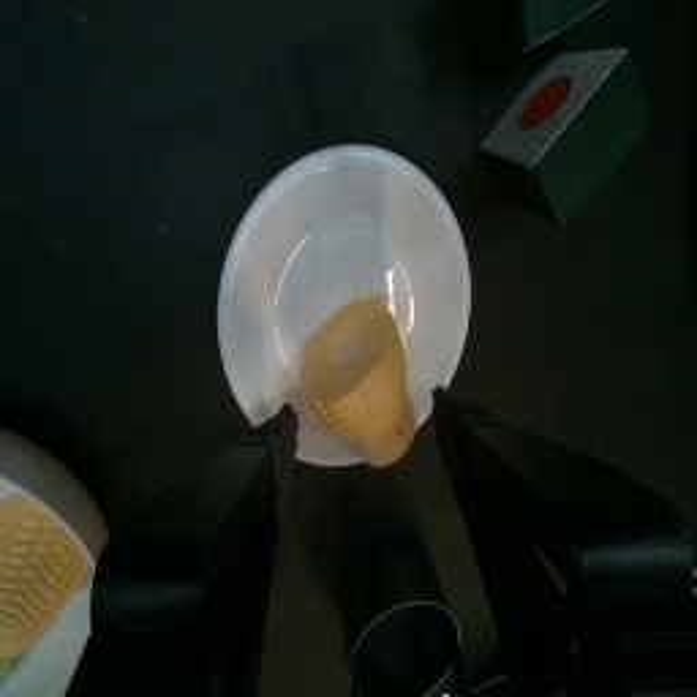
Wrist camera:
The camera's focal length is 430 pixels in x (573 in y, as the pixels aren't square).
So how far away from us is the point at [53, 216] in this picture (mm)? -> I'd say 158 mm.
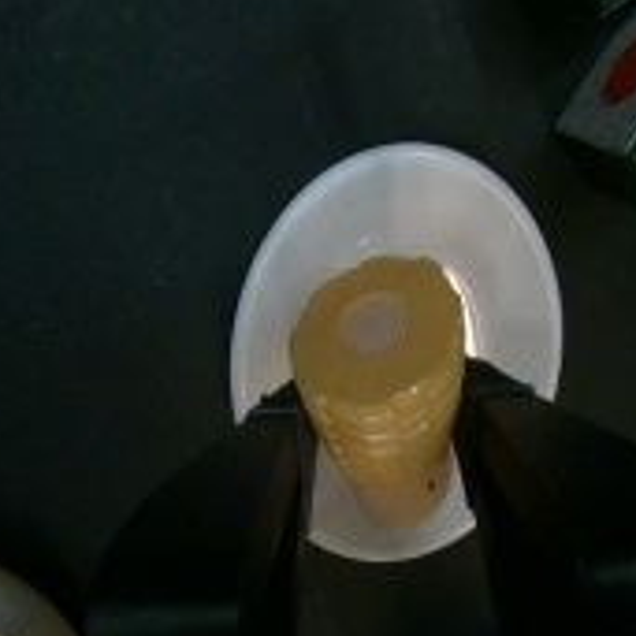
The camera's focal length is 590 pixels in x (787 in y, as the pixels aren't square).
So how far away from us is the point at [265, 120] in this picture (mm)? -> I'd say 170 mm.
